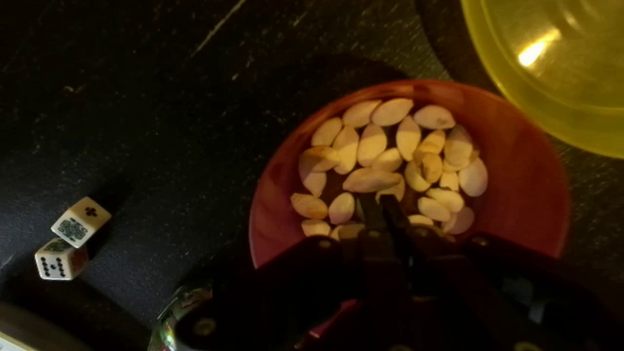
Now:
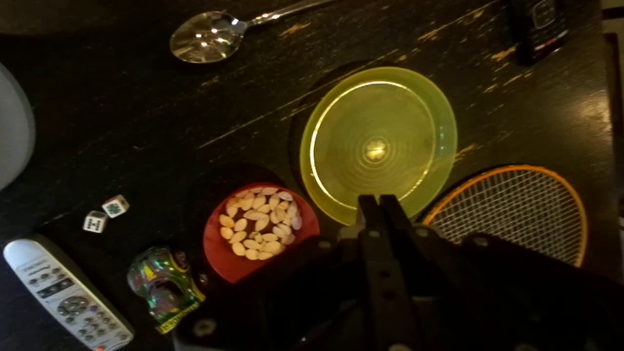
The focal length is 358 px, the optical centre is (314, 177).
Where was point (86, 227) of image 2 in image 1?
[43, 274]
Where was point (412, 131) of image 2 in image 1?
out of view
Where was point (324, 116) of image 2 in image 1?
out of view
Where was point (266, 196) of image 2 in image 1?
[386, 128]
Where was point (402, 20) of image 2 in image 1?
out of view
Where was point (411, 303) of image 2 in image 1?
on the gripper
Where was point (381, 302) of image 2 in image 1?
on the gripper
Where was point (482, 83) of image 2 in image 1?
out of view
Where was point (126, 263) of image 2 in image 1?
[153, 319]
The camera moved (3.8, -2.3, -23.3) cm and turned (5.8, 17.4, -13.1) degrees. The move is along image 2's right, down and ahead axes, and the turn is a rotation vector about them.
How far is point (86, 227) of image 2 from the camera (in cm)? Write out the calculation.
Same point in image 1: (43, 274)
Lens distortion: small
Corrected for the turn = (43, 274) rotated by (-5.8, -17.4, 13.1) degrees = (-233, 252)
Parallax in x = -233 - 86 = -319 px
Pixels from centre = -233 - 314 = -547 px
Depth = (focal length × move right - pixels from centre × move ahead) / parallax = (358 × 3.8 - (-547) × (-23.3)) / (-319) = (1360.4 - 12745.1) / (-319) = -11384.7 / (-319) = 35.7 cm
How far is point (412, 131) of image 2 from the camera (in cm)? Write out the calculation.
Same point in image 1: out of view, so can't triangulate
Depth by eye ≈ 41.4 cm
